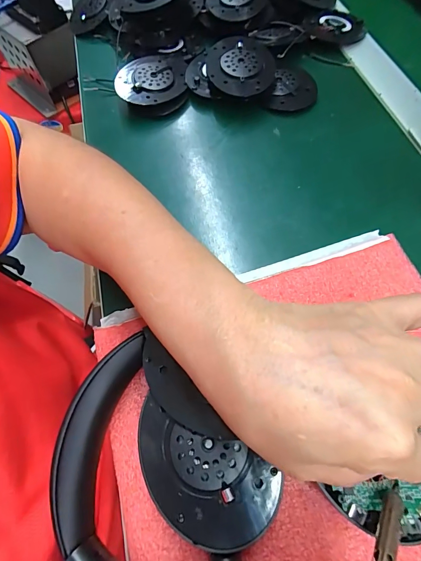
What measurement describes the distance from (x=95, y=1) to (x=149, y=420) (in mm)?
495

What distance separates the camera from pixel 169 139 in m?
0.33

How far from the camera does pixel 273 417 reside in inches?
5.35

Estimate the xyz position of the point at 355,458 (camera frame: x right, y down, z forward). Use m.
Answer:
(0.053, 0.065, 0.128)

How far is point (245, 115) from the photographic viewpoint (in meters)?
0.34

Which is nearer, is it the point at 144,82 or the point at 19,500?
the point at 19,500

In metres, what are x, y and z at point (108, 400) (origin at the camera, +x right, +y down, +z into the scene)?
(-0.061, 0.071, 0.206)

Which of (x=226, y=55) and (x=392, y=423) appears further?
(x=226, y=55)

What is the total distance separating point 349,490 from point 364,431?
79 mm

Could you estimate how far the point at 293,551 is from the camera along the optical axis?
0.19 meters

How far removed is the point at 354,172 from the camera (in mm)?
303

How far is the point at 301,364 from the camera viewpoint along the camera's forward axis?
5.44 inches

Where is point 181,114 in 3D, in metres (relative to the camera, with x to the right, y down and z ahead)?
(-0.030, -0.174, 0.350)

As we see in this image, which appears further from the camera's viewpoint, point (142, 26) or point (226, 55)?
point (142, 26)

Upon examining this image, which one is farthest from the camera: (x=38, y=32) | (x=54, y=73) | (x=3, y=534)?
(x=54, y=73)

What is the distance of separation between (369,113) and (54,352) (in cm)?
36.6

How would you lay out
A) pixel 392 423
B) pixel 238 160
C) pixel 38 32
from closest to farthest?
pixel 392 423 < pixel 238 160 < pixel 38 32

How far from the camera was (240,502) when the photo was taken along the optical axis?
17.5 centimetres

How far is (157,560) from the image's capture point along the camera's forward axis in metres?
0.19

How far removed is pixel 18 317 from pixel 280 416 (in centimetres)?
22.5

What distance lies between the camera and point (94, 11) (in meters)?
0.42

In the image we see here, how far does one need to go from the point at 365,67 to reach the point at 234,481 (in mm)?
414

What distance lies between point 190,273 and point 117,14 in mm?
396
